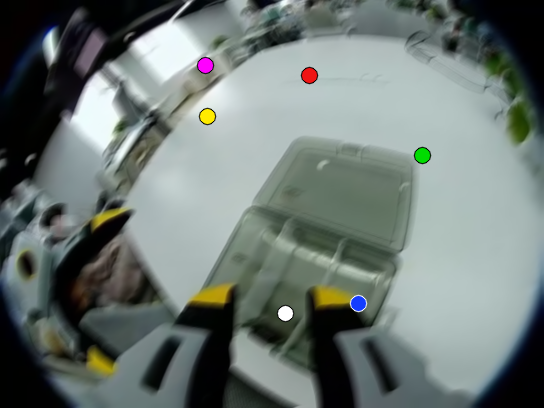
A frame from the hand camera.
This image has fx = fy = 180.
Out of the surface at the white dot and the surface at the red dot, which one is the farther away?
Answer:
the surface at the red dot
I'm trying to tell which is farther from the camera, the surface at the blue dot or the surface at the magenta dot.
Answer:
the surface at the magenta dot
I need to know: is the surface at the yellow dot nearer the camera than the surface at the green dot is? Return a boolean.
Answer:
false
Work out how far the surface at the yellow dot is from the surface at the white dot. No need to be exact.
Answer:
23 inches
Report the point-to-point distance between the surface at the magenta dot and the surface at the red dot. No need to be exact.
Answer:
172 inches
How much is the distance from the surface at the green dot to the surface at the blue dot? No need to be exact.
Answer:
8 inches
